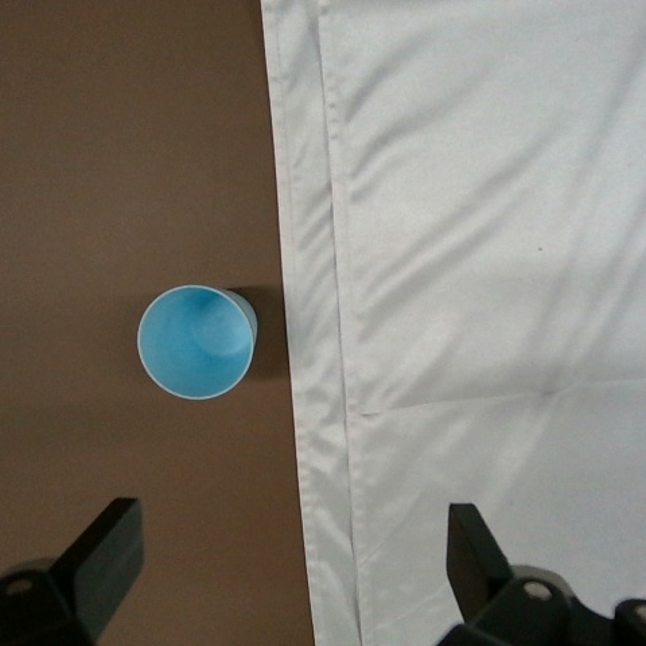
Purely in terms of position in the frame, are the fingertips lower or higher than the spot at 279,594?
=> higher
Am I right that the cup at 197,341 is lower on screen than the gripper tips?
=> no
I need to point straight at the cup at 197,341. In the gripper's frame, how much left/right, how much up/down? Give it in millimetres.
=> left: 96 millimetres, up: 29 millimetres
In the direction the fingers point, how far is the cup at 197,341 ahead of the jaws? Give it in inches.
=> 10.3 inches
